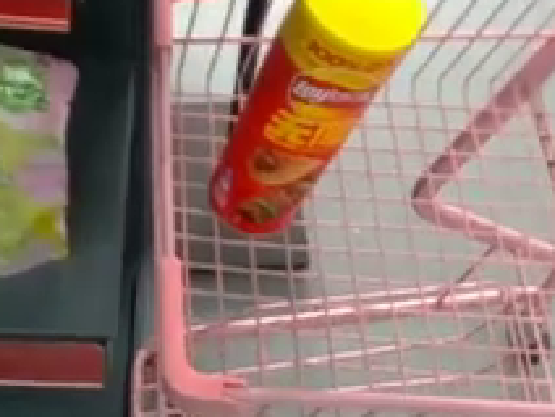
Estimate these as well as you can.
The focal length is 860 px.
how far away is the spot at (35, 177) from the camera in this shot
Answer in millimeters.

Roughly 578 mm.

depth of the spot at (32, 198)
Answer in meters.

Roughly 0.597 m.

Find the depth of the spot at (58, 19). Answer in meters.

Roughly 0.310 m.

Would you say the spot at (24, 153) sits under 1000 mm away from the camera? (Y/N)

Y.

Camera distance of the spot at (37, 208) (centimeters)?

Roughly 60.7 cm.

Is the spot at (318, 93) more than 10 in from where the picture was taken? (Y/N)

Y.

